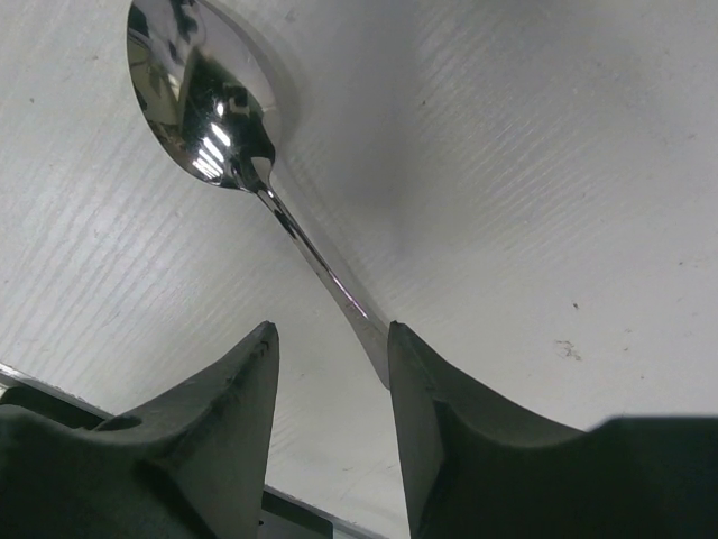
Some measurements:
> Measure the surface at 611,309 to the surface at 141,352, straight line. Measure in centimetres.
19.0
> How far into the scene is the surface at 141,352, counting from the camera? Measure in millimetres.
199
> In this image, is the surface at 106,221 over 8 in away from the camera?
No.
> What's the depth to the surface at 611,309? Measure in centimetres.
19.1
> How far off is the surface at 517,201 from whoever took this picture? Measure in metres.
0.162
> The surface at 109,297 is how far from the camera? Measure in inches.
7.1
